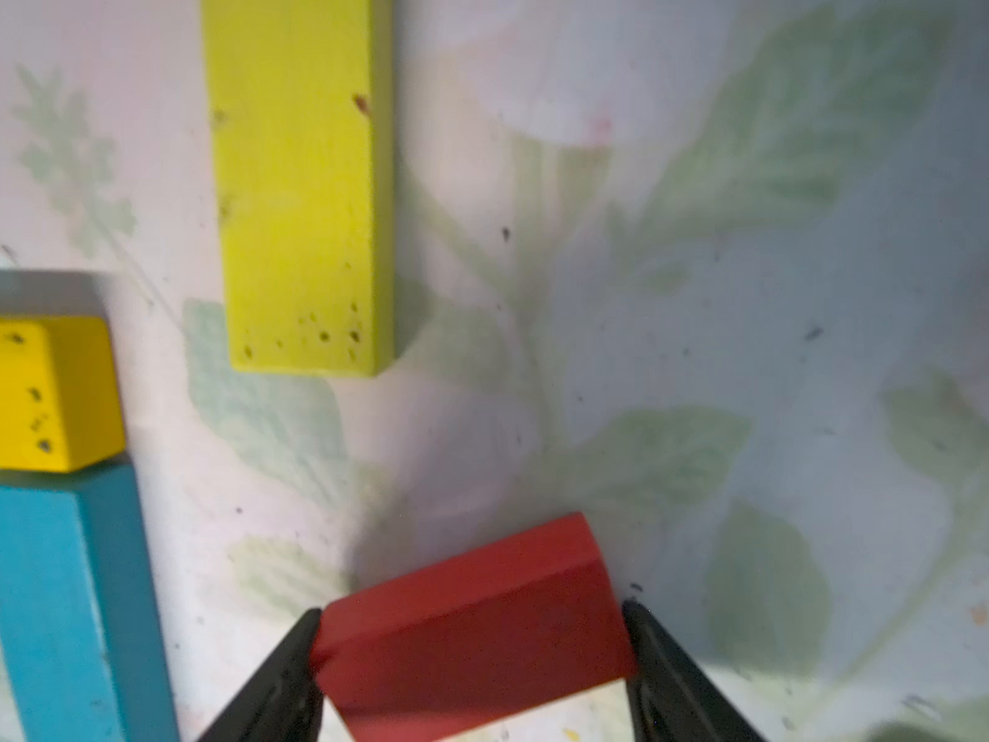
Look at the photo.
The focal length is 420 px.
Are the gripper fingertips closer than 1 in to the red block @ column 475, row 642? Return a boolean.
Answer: true
